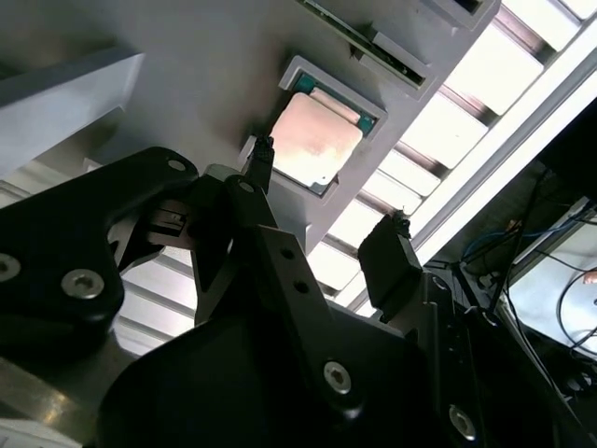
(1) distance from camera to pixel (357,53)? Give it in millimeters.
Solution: I'd estimate 174 mm.
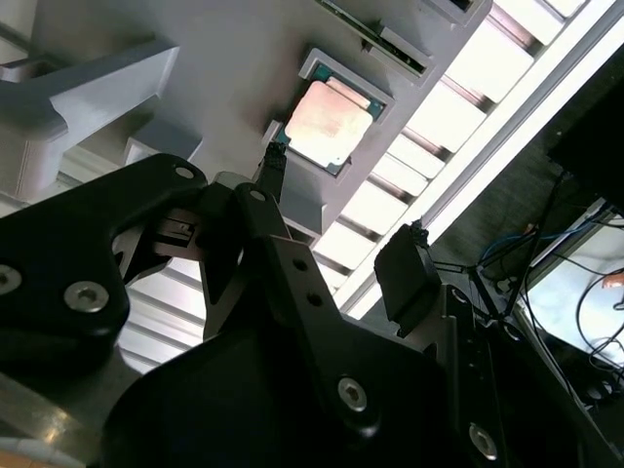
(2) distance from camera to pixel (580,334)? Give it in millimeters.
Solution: I'd estimate 1366 mm.
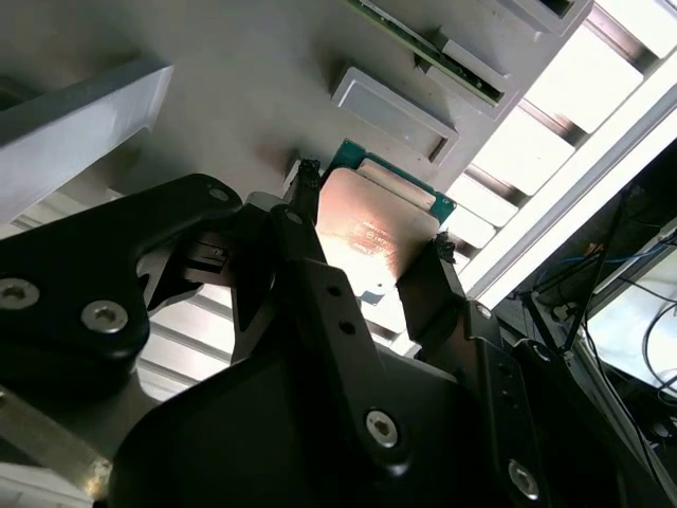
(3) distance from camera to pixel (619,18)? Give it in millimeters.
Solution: I'd estimate 175 mm.
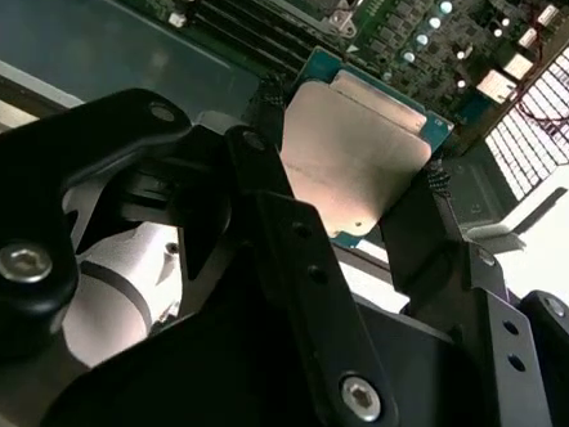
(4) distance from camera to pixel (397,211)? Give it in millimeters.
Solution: I'd estimate 149 mm.
